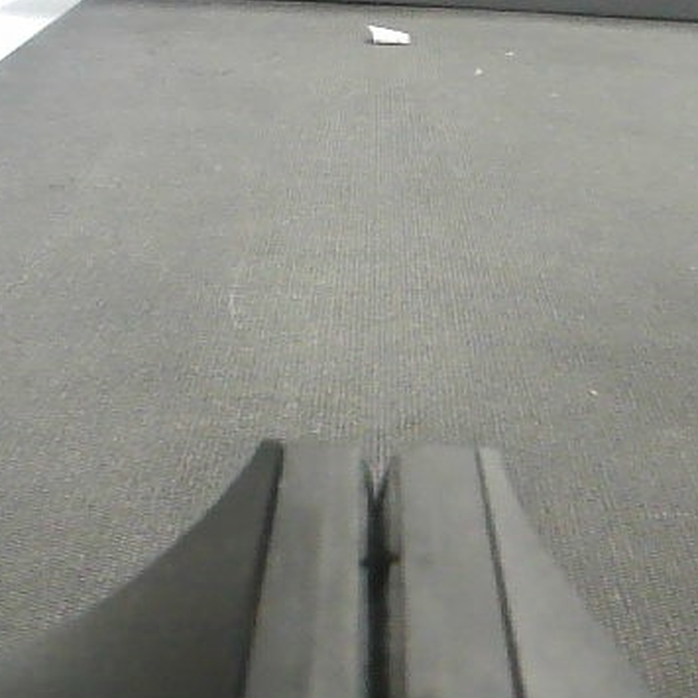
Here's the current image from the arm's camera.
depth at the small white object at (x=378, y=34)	84.7 centimeters
